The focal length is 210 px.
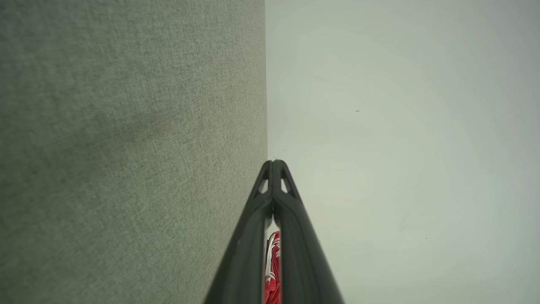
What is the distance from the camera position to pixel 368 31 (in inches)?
15.43

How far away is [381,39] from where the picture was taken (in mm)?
394
